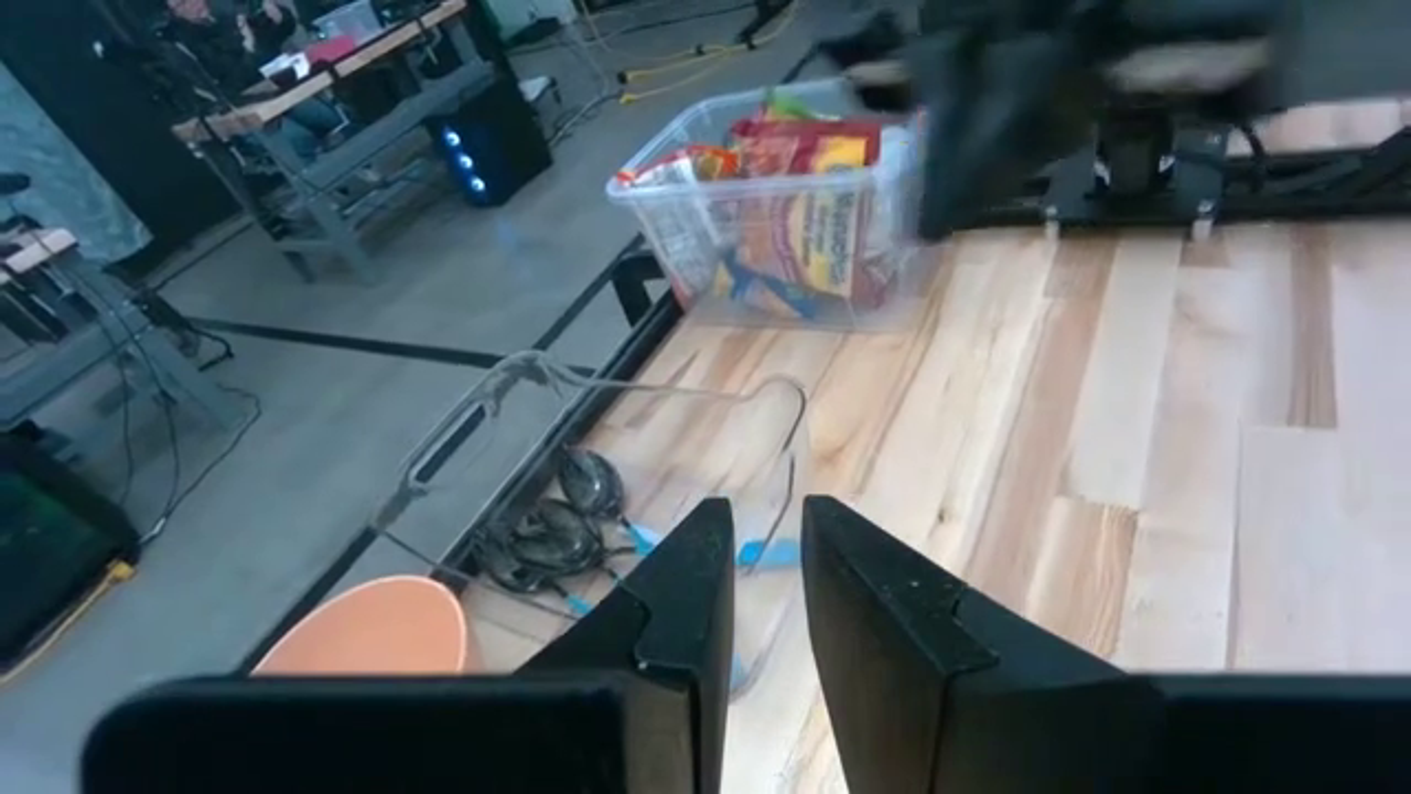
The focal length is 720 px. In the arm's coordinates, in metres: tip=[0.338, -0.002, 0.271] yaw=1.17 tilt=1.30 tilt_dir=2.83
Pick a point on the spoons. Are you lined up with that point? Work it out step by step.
Spoons: pixel (759, 548)
Spot straight below the gripper: below the image
Gap right in the image ≈ -0.058 m
Gap up in the image ≈ 0.238 m
Image right, in the arm's axes = (cos(yaw), sin(yaw)) = (cos(1.17), sin(1.17)) = (0.390, 0.921)
Image up, in the arm's axes = (-sin(yaw), cos(yaw)) = (-0.921, 0.390)
Move = gap right × image right + gap up × image up = -0.058 × (0.390, 0.921) + 0.238 × (-0.921, 0.390) = (-0.242, 0.039) m
New position = tip + move = (0.338, -0.002) + (-0.242, 0.039) = (0.096, 0.037) m
Length of the move = √((-0.242)² + 0.039²) = 0.245 m
Lined up (within 0.02 m)? 0.245 ≥ 0.02, so no
